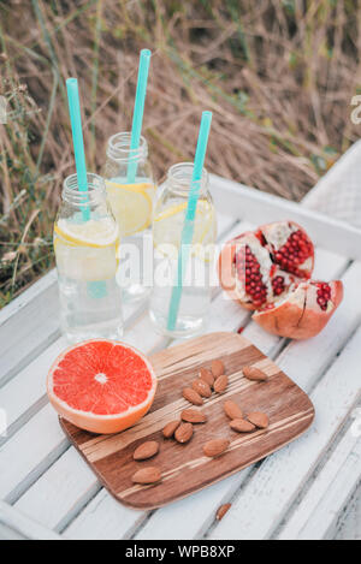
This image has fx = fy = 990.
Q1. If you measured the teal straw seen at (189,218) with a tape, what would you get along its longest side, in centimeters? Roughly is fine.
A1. Around 19 cm

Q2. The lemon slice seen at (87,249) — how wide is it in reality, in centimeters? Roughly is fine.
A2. Around 5 cm

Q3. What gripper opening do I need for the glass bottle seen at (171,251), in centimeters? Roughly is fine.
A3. Around 5 cm

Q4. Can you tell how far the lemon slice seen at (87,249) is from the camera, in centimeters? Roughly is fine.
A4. Around 84 cm

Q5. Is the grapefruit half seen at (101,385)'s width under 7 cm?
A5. No

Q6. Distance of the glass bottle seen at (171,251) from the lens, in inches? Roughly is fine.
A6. Around 35 in

